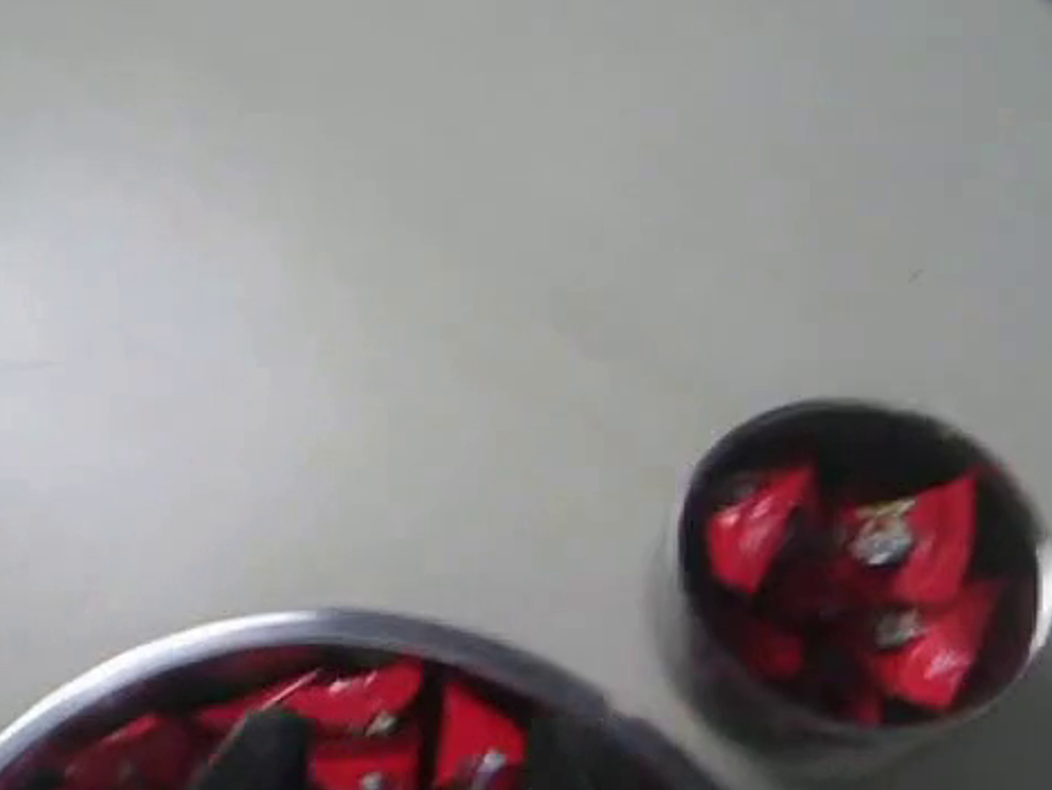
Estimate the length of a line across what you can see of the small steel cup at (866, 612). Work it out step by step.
Actual span ≈ 6.6 cm
Endpoints: (767, 414), (929, 739)
Apparent span = √((929 - 767)² + (739 - 414)²) = 363 px
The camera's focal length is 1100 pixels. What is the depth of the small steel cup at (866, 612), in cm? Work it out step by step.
Depth = focal length · actual span / apparent span = 1100 · 6.6 / 363 = 20.0 cm
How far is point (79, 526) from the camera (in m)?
0.317
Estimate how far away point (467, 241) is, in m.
0.326
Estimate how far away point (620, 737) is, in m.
0.239
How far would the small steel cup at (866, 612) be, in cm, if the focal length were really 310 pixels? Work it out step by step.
Depth = focal length · actual span / apparent span = 310 · 6.6 / 363 = 5.6 cm
